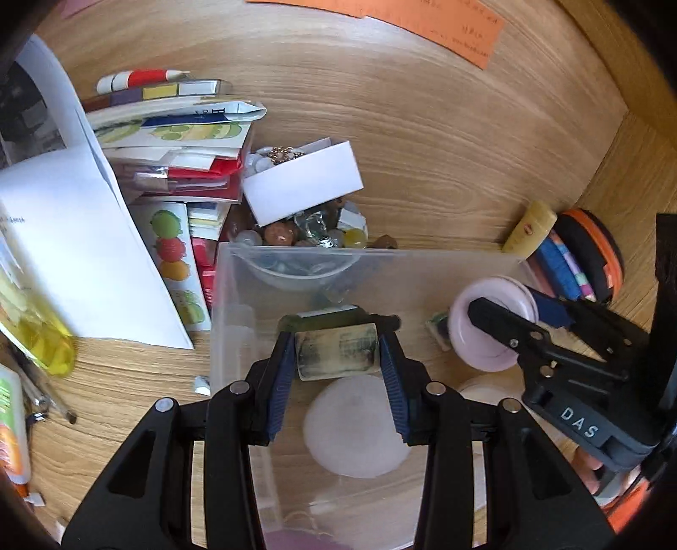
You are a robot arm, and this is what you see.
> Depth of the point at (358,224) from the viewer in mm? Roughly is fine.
197 millimeters
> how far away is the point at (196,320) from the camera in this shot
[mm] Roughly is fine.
165 millimeters
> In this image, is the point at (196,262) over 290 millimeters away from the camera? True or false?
False
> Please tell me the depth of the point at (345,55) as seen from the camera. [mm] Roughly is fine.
144 millimeters
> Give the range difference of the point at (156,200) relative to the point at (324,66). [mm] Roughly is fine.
-53 millimeters
